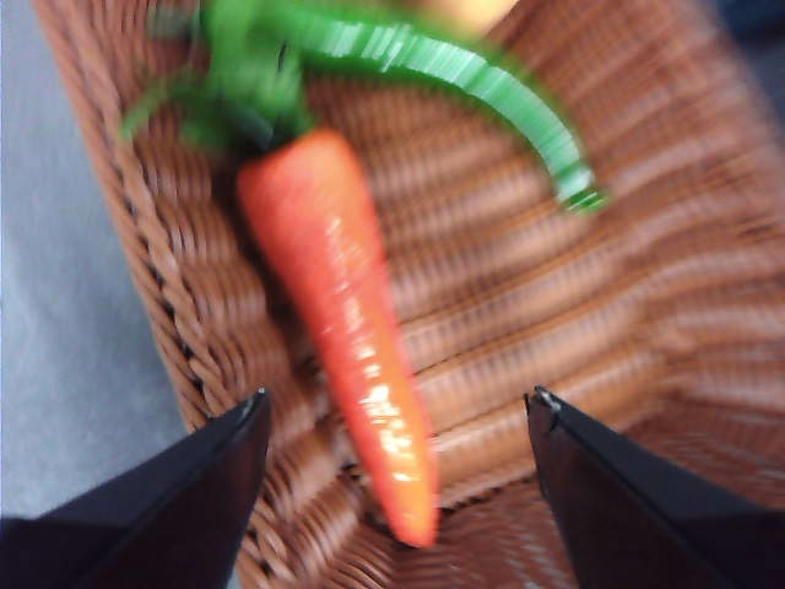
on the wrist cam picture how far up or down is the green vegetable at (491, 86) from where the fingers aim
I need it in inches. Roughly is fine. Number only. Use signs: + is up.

+3

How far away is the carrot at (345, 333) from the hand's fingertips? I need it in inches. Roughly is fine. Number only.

3

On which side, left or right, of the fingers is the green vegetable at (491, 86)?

right

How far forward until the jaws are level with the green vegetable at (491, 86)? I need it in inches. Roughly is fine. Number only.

5

